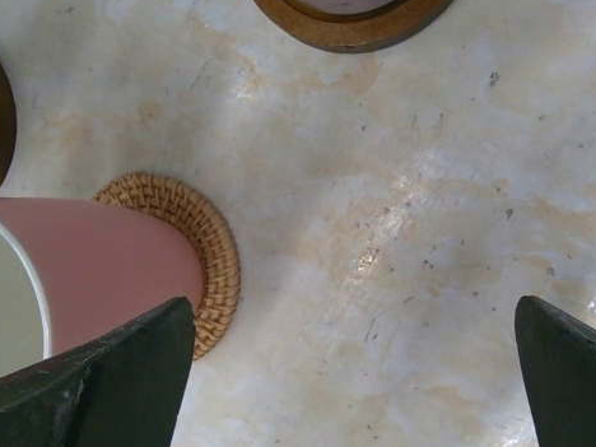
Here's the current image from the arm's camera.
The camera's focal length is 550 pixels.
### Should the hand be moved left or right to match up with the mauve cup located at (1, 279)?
left

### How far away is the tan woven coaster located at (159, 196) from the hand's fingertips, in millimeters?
162 mm

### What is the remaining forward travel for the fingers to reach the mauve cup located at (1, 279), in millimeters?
46 mm

